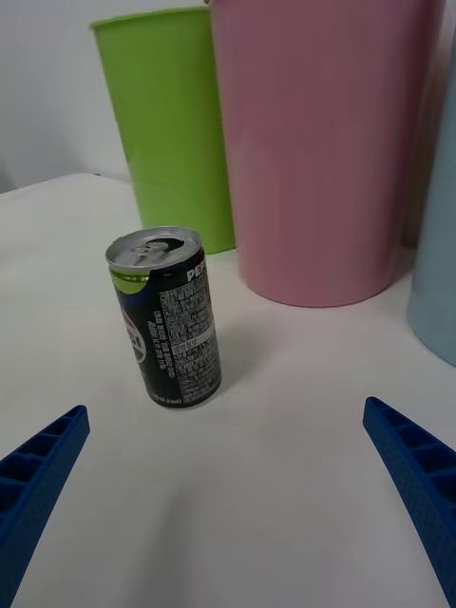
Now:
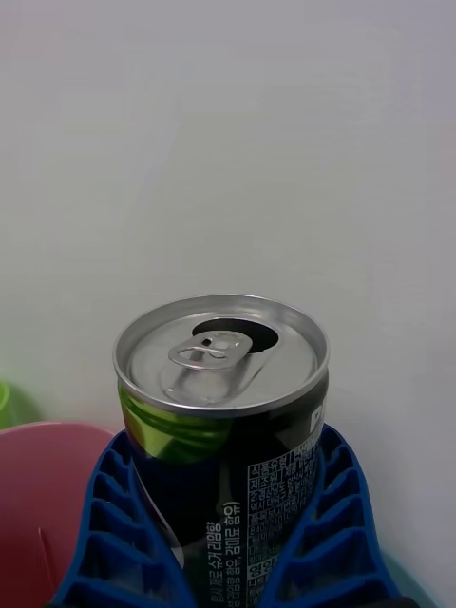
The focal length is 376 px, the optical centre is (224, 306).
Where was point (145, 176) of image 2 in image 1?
out of view
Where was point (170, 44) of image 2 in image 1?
out of view
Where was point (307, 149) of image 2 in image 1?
out of view
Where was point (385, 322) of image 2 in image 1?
out of view
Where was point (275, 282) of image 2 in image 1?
out of view
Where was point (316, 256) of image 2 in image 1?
out of view
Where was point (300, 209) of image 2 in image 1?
out of view
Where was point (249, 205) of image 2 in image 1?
out of view
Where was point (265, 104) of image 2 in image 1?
out of view
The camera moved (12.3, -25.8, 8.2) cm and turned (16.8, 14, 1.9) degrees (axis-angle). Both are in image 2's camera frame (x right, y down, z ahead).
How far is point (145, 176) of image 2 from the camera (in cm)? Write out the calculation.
In image 1: out of view, so can't triangulate
Estimated depth ~ 23.1 cm
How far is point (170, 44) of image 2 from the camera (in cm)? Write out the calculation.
In image 1: out of view, so can't triangulate
Estimated depth ~ 20.0 cm
